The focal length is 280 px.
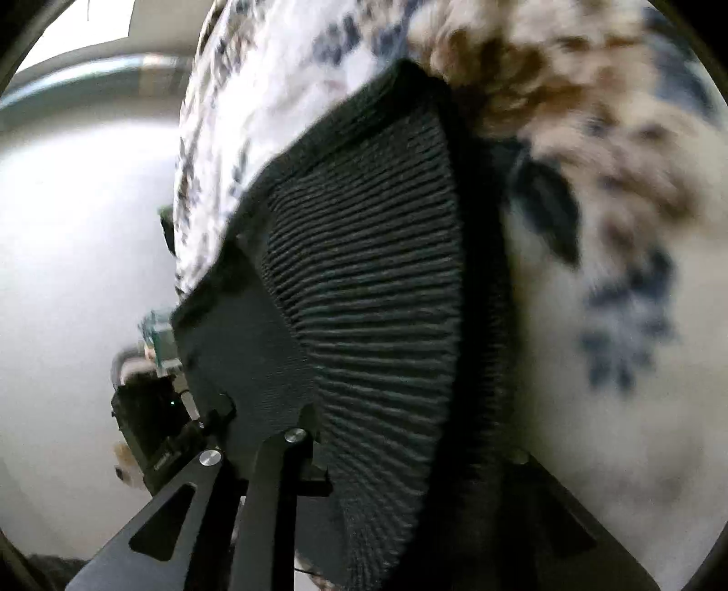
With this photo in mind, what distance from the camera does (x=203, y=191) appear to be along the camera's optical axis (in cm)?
37.8

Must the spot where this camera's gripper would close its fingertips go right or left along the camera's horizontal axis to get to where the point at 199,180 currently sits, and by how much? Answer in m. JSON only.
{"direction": "left", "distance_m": 0.283}

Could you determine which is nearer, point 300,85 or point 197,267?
point 300,85

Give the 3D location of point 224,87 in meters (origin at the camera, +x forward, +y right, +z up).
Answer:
(0.284, -0.207, 0.338)

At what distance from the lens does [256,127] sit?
8.31 inches

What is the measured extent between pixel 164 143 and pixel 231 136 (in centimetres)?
217.9

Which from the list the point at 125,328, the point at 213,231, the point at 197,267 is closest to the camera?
the point at 213,231

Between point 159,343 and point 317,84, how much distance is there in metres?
1.883

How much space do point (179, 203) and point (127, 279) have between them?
65.99 inches

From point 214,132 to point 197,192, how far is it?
129mm

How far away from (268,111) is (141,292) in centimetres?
222.9

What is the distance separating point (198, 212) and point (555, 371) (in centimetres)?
52.3

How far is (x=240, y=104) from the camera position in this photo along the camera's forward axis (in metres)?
0.238

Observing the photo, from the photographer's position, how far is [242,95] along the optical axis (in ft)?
0.763

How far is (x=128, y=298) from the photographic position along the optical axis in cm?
162.0

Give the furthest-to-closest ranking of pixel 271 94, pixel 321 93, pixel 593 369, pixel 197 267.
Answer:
pixel 197 267 → pixel 271 94 → pixel 321 93 → pixel 593 369

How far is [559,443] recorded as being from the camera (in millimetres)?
69

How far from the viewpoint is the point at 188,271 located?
0.522 m

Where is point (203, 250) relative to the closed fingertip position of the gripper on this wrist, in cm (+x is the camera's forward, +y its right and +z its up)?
(26.6, -25.7, 13.4)

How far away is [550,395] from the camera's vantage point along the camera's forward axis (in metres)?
0.071

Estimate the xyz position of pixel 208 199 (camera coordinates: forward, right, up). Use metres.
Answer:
(0.357, -0.233, 0.168)

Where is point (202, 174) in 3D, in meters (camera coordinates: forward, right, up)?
(0.380, -0.271, 0.232)

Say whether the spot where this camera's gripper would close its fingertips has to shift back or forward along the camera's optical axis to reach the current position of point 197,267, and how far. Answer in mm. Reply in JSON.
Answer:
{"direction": "forward", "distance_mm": 312}

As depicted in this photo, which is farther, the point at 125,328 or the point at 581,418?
the point at 125,328

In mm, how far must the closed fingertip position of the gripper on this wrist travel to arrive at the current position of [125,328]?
2383

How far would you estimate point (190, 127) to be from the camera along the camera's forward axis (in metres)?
0.452
